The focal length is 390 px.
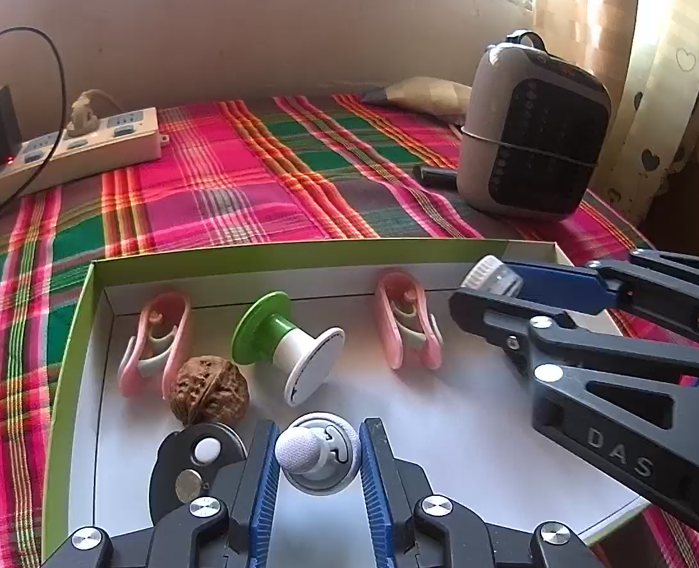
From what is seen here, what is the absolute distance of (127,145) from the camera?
0.27 metres

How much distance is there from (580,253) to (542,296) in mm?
164

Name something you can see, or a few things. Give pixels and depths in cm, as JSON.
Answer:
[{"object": "walnut", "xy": [208, 391], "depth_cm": 12.1}, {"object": "woven plaid cloth", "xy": [203, 184], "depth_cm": 26.3}, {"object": "shallow box", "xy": [87, 293], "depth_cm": 13.2}, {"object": "pink clips", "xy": [154, 344], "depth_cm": 14.2}]

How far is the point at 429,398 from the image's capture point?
0.16 m

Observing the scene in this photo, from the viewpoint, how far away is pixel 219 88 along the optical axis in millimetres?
418

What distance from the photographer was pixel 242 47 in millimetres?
398

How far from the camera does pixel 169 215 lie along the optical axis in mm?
228

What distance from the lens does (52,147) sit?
249 mm

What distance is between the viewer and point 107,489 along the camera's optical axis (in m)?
0.11

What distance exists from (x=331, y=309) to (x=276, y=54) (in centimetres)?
38.7

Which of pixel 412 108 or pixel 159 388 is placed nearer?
pixel 159 388

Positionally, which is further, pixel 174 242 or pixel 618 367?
pixel 174 242

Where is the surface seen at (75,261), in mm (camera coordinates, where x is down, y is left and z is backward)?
(-18, 159, -189)

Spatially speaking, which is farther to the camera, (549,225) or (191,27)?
(191,27)

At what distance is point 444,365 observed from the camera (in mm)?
174

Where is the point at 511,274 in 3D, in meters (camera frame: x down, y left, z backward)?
(-0.005, -0.069, -0.157)

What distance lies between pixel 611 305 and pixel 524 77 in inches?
6.40

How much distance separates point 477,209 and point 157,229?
226mm
